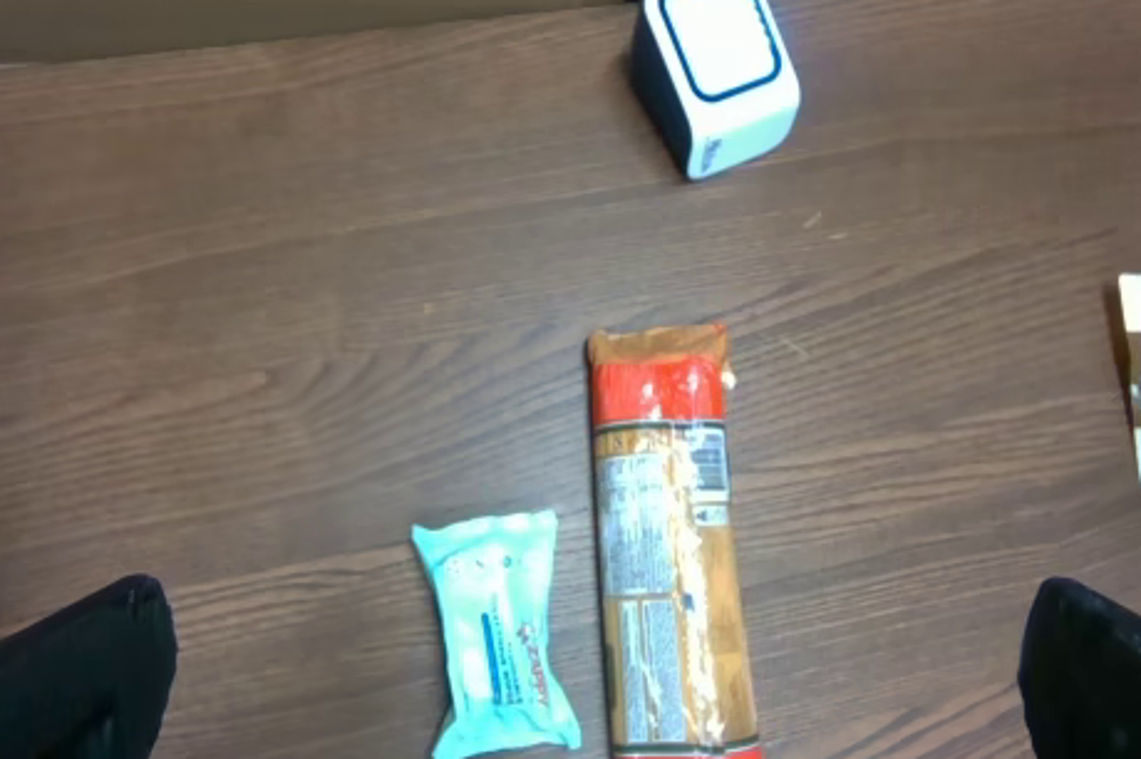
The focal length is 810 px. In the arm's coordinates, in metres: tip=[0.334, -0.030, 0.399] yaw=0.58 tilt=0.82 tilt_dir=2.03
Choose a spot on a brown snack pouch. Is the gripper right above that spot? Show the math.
Brown snack pouch: pixel (685, 723)
Going straight down, the gripper lands at: (494, 635)
Offset right in the picture ≈ 0.105 m
Offset up in the picture ≈ -0.044 m
Picture right, in the arm's axes = (cos(yaw), sin(yaw)) = (cos(0.58), sin(0.58)) = (0.836, 0.548)
Picture up, in the arm's axes = (-sin(yaw), cos(yaw)) = (-0.548, 0.836)
Move = offset right × picture right + offset up × picture up = 0.105 × (0.836, 0.548) + (-0.044) × (-0.548, 0.836) = (0.112, 0.021) m
Target = tip + move = (0.334, -0.030) + (0.112, 0.021) = (0.446, -0.009) m
Distance to move = √(0.112² + 0.021²) = 0.114 m
Lined up (within 0.02 m)? 0.114 ≥ 0.02, so no
